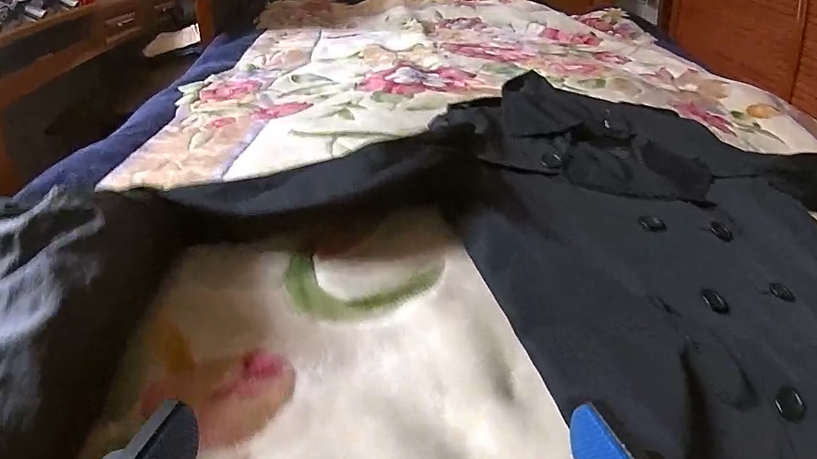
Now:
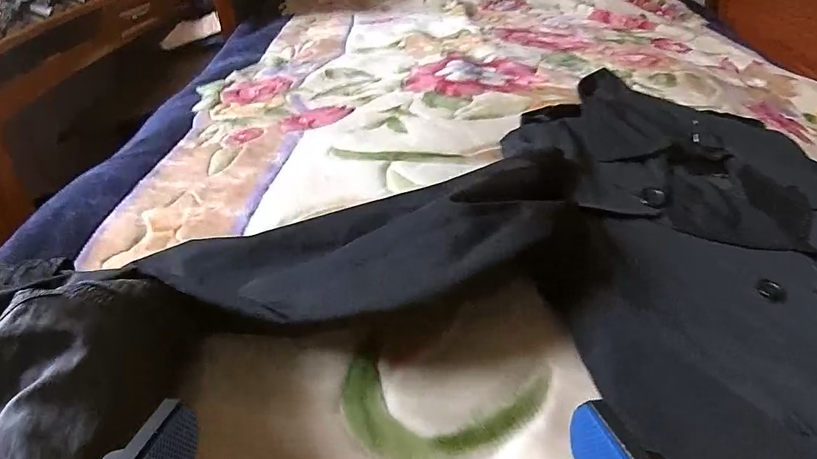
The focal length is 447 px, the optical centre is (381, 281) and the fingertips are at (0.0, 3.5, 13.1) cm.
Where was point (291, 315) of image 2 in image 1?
[249, 212]
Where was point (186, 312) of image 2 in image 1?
[173, 222]
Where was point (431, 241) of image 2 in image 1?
[354, 169]
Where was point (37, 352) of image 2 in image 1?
[67, 224]
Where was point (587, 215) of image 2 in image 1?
[486, 165]
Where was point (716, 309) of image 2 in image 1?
[593, 230]
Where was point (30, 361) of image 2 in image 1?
[60, 230]
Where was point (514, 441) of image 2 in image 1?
[412, 303]
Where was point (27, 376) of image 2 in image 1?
[57, 239]
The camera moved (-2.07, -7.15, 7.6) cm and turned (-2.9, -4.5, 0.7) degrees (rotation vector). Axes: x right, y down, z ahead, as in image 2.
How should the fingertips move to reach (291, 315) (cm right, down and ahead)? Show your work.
Match in image 1: (249, 212)
Lens distortion: small
Without the rotation = (249, 212) rotated by (2.9, 4.5, -0.7) degrees = (284, 192)
Disparity in y = 192 − 315 = -123 px
Pixels from centre = 192 − 281 = -89 px
Depth = (focal length × move down − pixels from centre × move ahead) ÷ disparity = (447 × (-7.15) − (-89) × 7.6) ÷ (-123) = (-3196.05 − (-676.4)) ÷ (-123) = -2519.65 ÷ (-123) = 20.5 cm
Right of the camera = (x − centre x) × depth ÷ focal length = (291 − 381) × 20.5 ÷ 447 = -4.1 cm
Down from the camera = (y − centre y) × depth ÷ focal length = (315 − 281) × 20.5 ÷ 447 = 1.6 cm
From the fingertips = (right, down, depth) − fingertips = (-4.1, 1.6, 20.5) − (0.0, 3.5, 13.1) = (-4.1, -1.9, 7.4) cm
Would closing now pinch that exact spot? no
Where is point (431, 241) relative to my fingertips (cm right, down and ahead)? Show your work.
Match in image 1: (354, 169)
Lens distortion: small
Without the rotation = (354, 169) rotated by (2.9, 4.5, -0.7) degrees = (387, 145)
Disparity in y = 145 − 241 = -96 px
Pixels from centre = 145 − 281 = -136 px
Depth = (focal length × move down − pixels from centre × move ahead) ÷ disparity = (447 × (-7.15) − (-136) × 7.6) ÷ (-96) = (-3196.05 − (-1033.6)) ÷ (-96) = -2162.45 ÷ (-96) = 22.5 cm
Right of the camera = (x − centre x) × depth ÷ focal length = (431 − 381) × 22.5 ÷ 447 = 2.5 cm
Down from the camera = (y − centre y) × depth ÷ focal length = (241 − 281) × 22.5 ÷ 447 = -2.0 cm
From the fingertips = (right, down, depth) − fingertips = (2.5, -2.0, 22.5) − (0.0, 3.5, 13.1) = (2.5, -5.5, 9.4) cm
Would closing now pinch that exact spot? no
